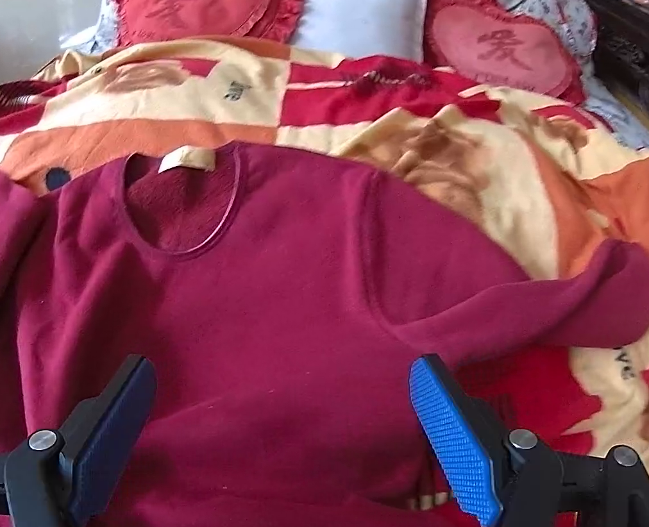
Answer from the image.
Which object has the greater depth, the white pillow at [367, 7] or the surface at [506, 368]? The white pillow at [367, 7]
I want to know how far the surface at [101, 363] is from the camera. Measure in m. Roughly 0.22 m
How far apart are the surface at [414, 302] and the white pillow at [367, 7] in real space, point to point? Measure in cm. Roughly 68 cm
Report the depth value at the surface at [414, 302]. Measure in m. Roughly 0.27 m
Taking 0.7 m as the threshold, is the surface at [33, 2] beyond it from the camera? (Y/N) Y
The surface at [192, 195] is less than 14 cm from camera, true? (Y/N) N
